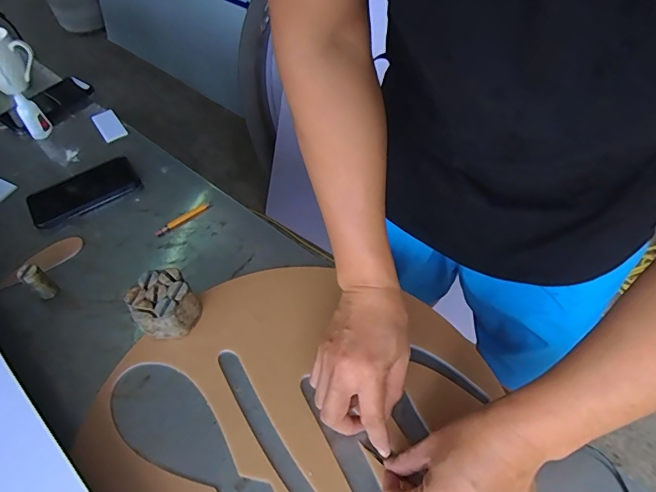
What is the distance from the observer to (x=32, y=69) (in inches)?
33.94

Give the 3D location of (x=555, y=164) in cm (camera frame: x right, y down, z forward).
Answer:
(19.1, -6.9, 37.8)

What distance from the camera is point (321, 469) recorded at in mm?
426

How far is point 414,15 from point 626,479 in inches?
17.38

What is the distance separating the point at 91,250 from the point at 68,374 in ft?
0.613

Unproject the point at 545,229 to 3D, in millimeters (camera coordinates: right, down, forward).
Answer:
(238, -19, 494)

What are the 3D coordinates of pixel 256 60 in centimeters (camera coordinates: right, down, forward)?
(-23.9, -61.6, 145.2)

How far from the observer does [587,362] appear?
32.5 centimetres

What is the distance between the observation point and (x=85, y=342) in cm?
52.9

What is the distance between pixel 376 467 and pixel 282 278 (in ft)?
0.810

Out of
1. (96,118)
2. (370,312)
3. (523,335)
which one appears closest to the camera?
(370,312)

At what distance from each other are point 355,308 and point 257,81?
1.260m

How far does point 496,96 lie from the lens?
0.303 meters

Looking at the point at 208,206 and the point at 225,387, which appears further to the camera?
the point at 208,206

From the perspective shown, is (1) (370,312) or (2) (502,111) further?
(1) (370,312)

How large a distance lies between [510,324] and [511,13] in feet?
1.514

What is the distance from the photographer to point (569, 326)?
22.33 inches

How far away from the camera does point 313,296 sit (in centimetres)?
54.8

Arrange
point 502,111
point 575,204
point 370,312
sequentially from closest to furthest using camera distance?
point 502,111 → point 370,312 → point 575,204

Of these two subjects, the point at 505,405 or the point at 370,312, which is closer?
the point at 505,405

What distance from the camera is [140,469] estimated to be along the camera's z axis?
43.7 cm

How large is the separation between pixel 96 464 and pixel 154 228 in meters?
0.312

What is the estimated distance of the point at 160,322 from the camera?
1.592 feet
